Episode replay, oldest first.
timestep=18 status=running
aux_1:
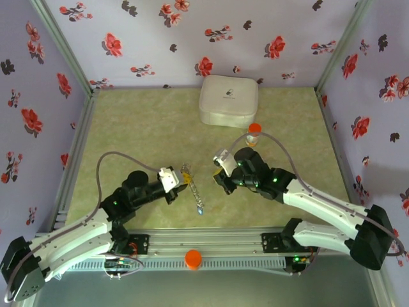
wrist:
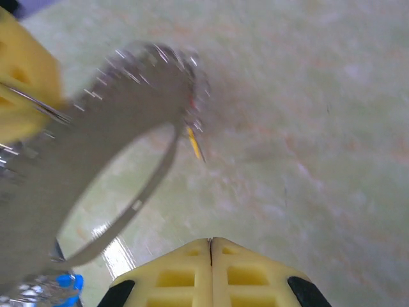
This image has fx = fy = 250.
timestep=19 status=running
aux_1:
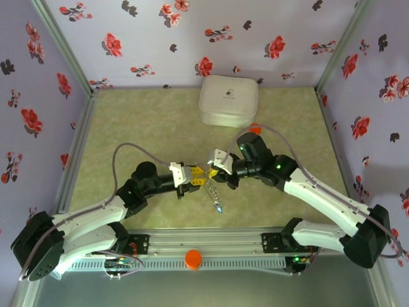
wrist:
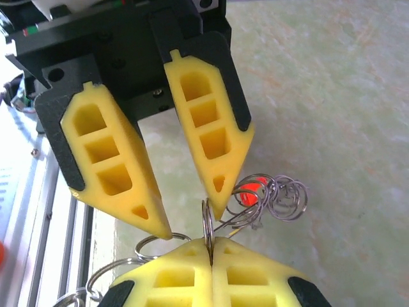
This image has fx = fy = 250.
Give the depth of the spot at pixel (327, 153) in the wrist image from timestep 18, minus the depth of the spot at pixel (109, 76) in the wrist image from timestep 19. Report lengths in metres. 0.150 meters
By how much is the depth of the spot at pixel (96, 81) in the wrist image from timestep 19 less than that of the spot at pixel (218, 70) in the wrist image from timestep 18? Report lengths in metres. 0.245 meters
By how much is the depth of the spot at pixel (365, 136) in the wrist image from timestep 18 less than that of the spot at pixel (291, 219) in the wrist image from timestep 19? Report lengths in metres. 0.041 meters
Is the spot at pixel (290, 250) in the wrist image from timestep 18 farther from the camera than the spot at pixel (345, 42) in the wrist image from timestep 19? no
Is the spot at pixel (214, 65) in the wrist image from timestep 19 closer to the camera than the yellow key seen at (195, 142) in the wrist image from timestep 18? yes
